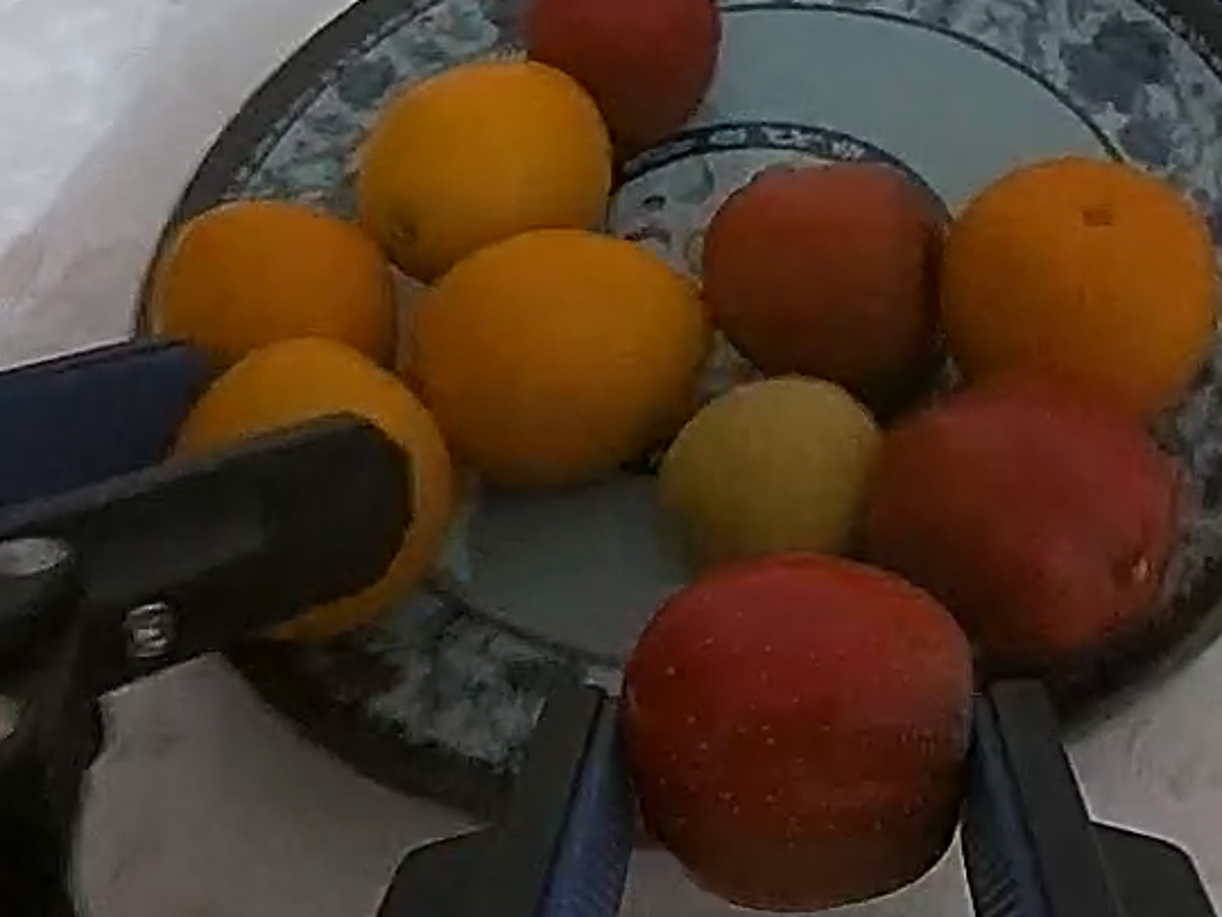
what sideways direction should the blue floral-rimmed ceramic plate near [933, 26] move in to be centred in the image horizontally?
Answer: Left.
Do you think the orange near [1071, 270] is too wide for the gripper fingers if they open to 48 mm? Write 1 for yes and 0 for no.
Answer: 0
On screen, relative to the blue floral-rimmed ceramic plate near [933, 26], is the orange near [1071, 270] up or down?
Answer: Down.
Centring the orange near [1071, 270] horizontally in the frame: does it need to travel right or left?
Answer: Left.
